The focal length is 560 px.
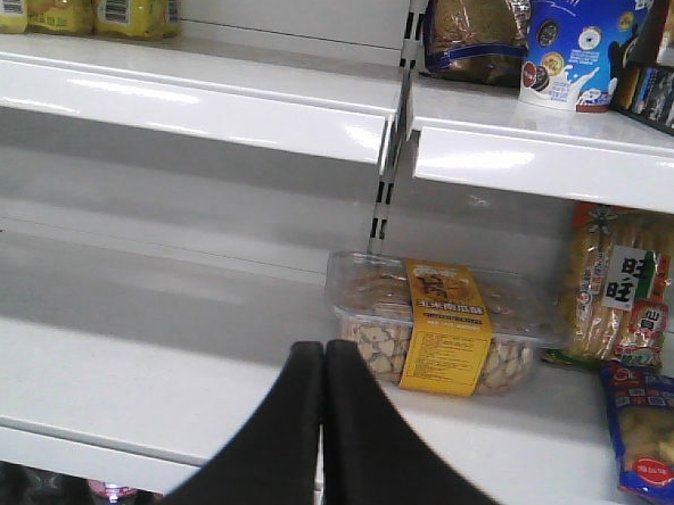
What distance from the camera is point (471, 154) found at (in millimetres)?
304

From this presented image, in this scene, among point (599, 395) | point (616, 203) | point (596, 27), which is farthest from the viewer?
point (599, 395)

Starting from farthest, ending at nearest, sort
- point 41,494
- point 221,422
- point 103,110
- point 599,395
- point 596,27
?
point 41,494 → point 599,395 → point 221,422 → point 596,27 → point 103,110

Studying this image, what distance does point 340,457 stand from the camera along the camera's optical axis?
0.077m

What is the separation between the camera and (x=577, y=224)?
2.163 ft

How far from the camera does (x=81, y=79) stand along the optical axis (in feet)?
1.121

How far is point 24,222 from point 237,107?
0.619 m

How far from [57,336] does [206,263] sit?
0.237m

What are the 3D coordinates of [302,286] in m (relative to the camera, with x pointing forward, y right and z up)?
(0.767, -0.048, -0.046)

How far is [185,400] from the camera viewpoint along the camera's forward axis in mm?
525

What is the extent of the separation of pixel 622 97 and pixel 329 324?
39.5cm

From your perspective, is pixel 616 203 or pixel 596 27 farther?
pixel 596 27

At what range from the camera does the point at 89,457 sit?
465 mm

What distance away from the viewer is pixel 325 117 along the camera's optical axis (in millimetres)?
331

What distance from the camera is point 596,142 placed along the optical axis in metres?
0.304

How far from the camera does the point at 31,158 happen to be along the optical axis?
77.4 cm

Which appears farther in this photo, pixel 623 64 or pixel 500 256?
pixel 500 256

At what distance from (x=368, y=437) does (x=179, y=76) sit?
0.323 m

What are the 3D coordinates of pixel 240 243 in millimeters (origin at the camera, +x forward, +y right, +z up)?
(773, -133, 12)

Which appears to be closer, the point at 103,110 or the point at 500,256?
the point at 103,110

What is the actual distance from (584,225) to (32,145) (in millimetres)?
720

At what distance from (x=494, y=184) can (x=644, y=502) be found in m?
0.343

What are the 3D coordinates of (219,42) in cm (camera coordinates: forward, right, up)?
(64.7, -13.7, 24.4)
